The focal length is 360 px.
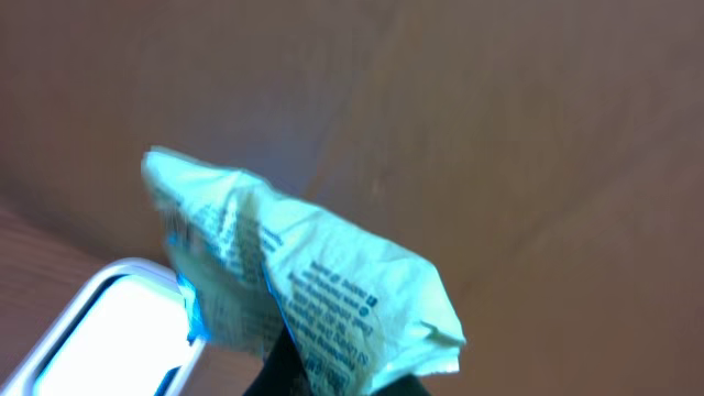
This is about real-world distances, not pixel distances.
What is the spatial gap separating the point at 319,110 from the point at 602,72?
0.143 m

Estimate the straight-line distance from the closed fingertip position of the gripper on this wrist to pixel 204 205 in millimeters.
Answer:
51

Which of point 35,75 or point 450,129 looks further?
point 35,75

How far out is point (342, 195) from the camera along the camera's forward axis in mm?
236

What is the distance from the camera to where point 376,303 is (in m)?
0.070

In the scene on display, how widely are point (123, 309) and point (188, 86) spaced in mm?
155

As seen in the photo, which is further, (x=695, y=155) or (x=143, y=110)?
(x=143, y=110)

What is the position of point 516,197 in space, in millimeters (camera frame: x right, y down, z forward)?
(100, 0, 212)

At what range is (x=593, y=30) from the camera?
161 mm

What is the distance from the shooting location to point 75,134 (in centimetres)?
26.5

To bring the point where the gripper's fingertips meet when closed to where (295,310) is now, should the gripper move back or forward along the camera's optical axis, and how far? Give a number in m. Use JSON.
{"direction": "back", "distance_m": 0.020}

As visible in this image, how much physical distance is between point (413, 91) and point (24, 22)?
24.2 centimetres

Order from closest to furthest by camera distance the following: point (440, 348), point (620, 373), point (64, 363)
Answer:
point (440, 348) < point (64, 363) < point (620, 373)

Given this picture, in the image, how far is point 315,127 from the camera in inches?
8.35

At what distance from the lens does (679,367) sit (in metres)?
0.270

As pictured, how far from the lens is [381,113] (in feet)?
0.652

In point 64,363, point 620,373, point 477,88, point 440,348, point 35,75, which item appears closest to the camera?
point 440,348

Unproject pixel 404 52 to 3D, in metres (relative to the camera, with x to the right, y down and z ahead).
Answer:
(0.028, -0.072, 0.178)

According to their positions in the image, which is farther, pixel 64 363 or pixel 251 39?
pixel 64 363

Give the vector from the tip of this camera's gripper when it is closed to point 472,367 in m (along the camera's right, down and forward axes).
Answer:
(0.113, 0.121, 0.227)

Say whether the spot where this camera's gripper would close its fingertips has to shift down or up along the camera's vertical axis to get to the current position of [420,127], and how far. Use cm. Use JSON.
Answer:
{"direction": "up", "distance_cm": 7.3}

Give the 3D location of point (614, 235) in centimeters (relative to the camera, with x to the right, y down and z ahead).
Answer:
(16.1, 2.4, 21.4)

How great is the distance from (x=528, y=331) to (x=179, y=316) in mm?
263

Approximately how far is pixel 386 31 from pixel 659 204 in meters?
0.180

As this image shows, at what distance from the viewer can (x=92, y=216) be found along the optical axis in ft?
1.038

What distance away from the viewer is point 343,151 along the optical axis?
217 mm

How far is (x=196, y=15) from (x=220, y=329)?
6.53 inches
